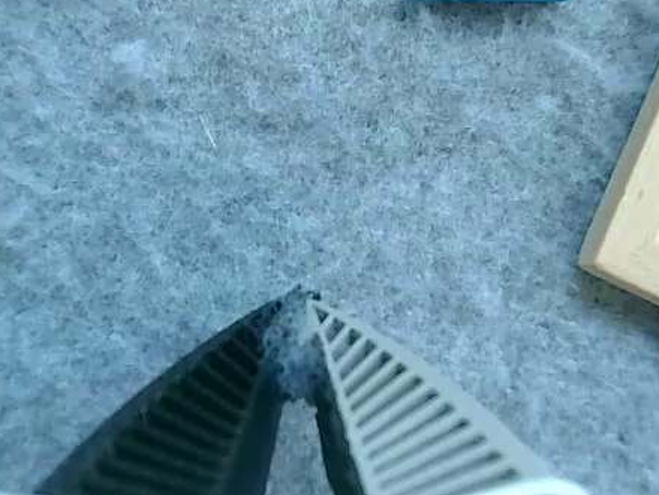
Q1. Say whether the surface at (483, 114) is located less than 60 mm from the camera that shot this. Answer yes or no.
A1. no

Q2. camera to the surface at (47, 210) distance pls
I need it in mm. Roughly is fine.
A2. 129

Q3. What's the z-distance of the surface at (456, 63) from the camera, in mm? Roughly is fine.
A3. 134

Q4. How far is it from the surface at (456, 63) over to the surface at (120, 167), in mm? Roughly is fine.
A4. 69

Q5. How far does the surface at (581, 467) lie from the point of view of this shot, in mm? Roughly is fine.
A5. 134

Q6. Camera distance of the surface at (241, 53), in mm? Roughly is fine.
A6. 132

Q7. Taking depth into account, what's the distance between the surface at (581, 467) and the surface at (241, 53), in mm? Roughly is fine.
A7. 104

